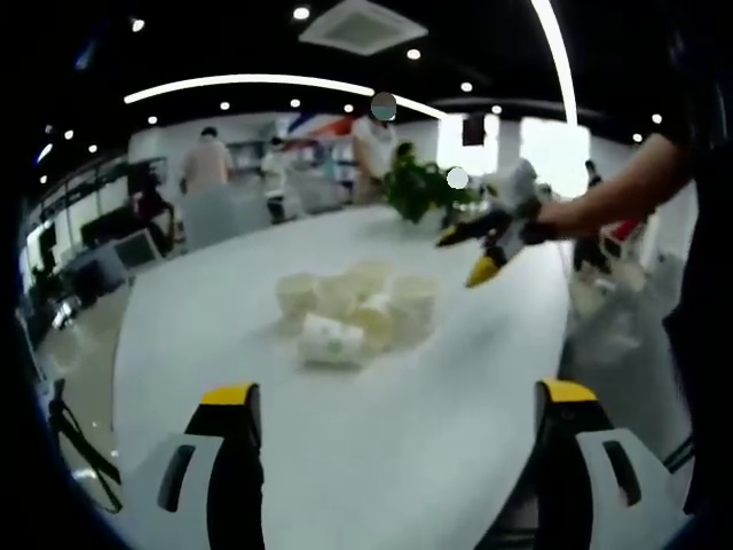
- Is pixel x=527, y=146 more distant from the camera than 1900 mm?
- yes
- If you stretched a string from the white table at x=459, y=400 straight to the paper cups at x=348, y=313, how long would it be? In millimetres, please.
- Approximately 197 mm.
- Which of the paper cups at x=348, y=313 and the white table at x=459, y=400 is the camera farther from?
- The paper cups, it's more distant.
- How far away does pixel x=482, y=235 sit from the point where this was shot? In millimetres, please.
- Approximately 384 mm.
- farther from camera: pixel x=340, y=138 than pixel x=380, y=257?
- yes
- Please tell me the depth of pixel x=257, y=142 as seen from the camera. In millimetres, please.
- That's 3743 mm.
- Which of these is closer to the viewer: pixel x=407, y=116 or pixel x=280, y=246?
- Pretty sure it's pixel x=280, y=246.
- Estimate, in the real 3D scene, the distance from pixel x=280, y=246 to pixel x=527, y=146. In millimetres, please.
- Just about 5438 mm.
